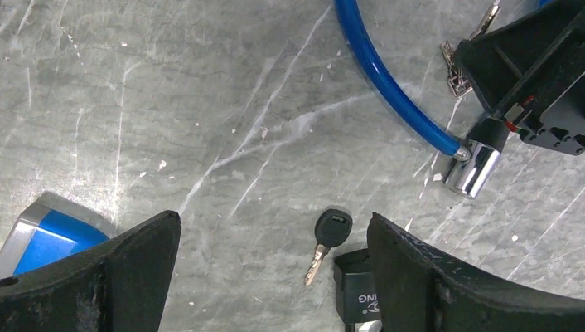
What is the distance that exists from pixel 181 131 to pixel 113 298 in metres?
0.143

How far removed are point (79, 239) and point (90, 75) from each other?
9.3cm

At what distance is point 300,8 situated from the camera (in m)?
0.224

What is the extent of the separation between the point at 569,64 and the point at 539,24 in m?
0.046

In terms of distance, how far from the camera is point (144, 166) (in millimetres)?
219

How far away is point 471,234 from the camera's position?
30.9 cm

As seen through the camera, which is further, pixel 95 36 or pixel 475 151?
pixel 475 151

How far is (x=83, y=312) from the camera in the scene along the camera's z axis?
0.253 feet

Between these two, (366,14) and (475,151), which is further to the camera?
(475,151)

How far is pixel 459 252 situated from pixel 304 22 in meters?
0.231

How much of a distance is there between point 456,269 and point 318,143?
168 mm

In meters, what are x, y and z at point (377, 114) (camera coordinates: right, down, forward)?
(0.060, -0.036, 0.256)

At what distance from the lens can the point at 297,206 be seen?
25.5 centimetres

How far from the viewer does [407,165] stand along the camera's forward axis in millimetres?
274

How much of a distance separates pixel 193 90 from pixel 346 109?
0.337 ft

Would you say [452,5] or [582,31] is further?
[452,5]

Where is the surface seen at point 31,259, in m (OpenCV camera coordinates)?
(-0.145, 0.052, 0.193)

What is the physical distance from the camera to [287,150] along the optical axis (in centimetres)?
24.4

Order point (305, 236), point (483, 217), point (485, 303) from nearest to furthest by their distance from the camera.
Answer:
point (485, 303)
point (305, 236)
point (483, 217)

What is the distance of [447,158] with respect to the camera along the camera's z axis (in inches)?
11.14

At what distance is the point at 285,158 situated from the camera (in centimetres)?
24.4

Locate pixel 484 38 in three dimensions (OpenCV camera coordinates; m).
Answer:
(0.120, -0.080, 0.227)

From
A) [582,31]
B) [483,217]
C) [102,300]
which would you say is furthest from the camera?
[483,217]
